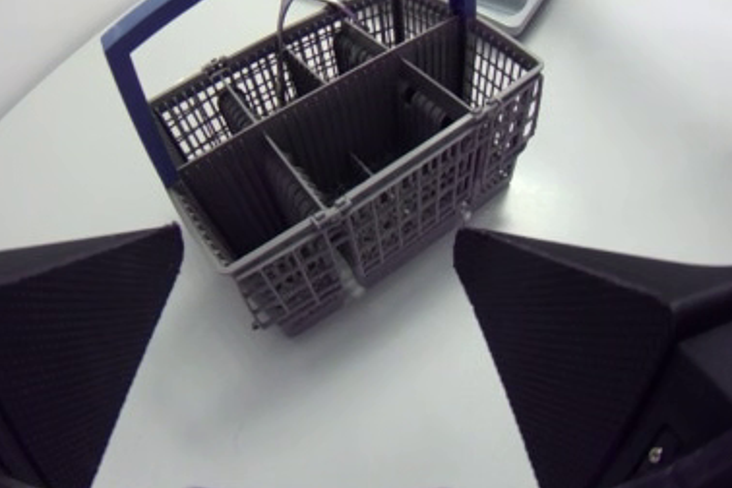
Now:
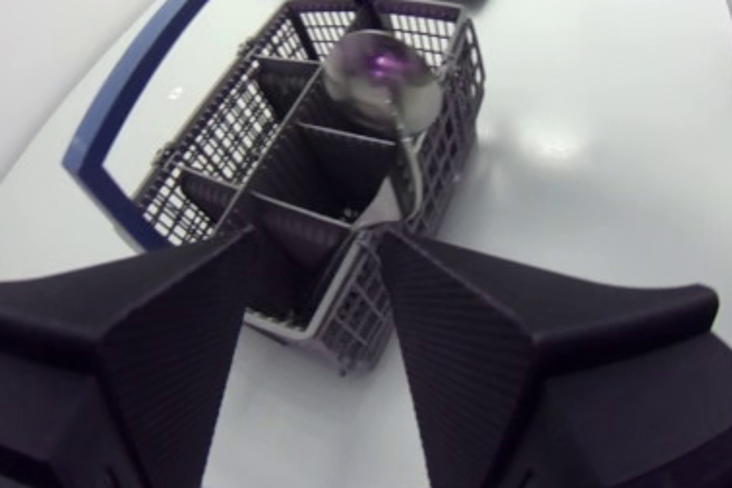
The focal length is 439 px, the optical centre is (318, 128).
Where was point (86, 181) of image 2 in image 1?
moved
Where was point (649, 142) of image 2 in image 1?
[663, 212]
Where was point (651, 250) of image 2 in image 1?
hidden
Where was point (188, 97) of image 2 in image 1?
hidden
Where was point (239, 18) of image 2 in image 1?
[256, 16]
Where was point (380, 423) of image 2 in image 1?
[381, 465]
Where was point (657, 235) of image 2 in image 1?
hidden
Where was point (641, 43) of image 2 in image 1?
[663, 114]
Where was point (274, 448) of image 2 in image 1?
[263, 482]
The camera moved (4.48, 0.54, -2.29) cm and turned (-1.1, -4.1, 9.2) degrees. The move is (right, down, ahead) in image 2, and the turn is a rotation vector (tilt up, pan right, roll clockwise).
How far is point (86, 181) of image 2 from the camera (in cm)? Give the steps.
In image 1: it moved, so can't triangulate
Depth ≈ 17.3 cm
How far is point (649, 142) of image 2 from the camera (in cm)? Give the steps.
In image 1: (663, 212)
Lens distortion: too large to triangulate
Depth ≈ 27.4 cm
